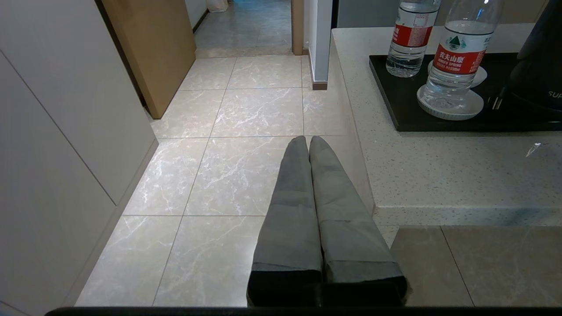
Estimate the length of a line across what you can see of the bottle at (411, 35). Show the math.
Actual span ≈ 6.2 cm
Endpoints: (394, 30), (428, 41)
Span in the image = √((428 − 394)² + (41 − 30)²) = 36 px
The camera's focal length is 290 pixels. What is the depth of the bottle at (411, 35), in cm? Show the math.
Distance = focal length × actual span / span in the image = 290 × 6.2 / 36 = 49.9 cm
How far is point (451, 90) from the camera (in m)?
0.457
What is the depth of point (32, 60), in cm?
94.1
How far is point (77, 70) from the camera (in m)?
1.138
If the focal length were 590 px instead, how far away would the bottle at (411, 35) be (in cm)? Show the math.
Distance = focal length × actual span / span in the image = 590 × 6.2 / 36 = 101.6 cm
